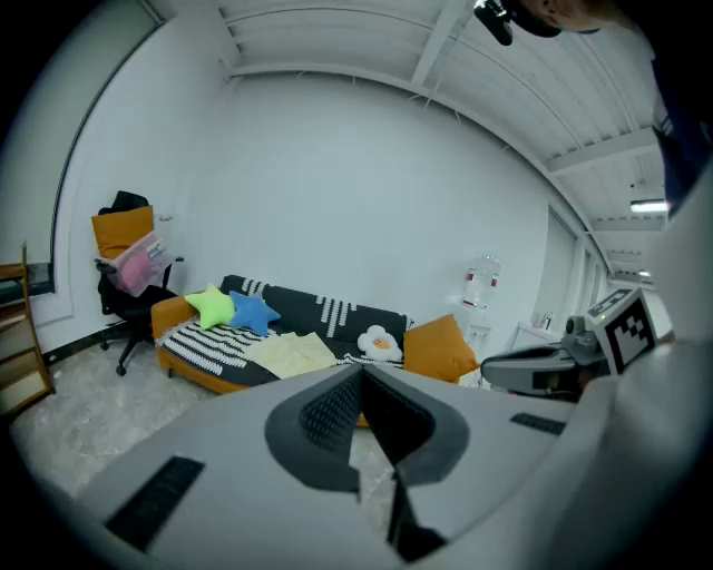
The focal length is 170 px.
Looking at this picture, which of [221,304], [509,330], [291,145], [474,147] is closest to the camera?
[221,304]

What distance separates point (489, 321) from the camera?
3.777ft

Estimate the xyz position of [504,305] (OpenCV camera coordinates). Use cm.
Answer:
(156.7, 22.6, 149.0)

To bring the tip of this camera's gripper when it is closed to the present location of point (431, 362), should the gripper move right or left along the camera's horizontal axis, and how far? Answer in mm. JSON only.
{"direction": "right", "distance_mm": 362}

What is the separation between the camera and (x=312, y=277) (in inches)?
49.85

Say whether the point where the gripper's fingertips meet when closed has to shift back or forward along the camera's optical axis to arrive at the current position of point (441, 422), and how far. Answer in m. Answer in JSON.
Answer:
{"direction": "back", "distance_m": 0.065}

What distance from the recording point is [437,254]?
135.0 cm

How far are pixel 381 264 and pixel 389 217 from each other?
1.252ft

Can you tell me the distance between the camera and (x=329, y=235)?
1244 mm

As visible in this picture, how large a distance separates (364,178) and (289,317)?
1.232 metres

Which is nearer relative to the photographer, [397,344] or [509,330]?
[397,344]

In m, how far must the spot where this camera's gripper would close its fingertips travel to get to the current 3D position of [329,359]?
0.893

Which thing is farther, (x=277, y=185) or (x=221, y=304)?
(x=277, y=185)

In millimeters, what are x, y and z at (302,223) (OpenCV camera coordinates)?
(-437, -474, 1210)

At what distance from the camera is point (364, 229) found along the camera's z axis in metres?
1.267

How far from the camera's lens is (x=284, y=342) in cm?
94.7

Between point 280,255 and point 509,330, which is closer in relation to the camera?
point 280,255

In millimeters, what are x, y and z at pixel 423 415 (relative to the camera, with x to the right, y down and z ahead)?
(24, 50, 52)

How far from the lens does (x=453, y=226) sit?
4.388 feet

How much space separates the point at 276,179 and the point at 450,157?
5.169 ft

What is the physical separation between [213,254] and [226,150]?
3.130 ft

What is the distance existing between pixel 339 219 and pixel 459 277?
1160 millimetres

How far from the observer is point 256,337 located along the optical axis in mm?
903

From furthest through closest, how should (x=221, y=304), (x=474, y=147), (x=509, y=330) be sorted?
(x=509, y=330), (x=474, y=147), (x=221, y=304)

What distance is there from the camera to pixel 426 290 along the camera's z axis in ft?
4.512

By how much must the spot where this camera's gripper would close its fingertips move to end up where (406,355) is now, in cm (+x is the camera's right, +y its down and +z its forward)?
(27.5, 37.9, 85.0)

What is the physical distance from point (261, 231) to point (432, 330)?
1.448 meters
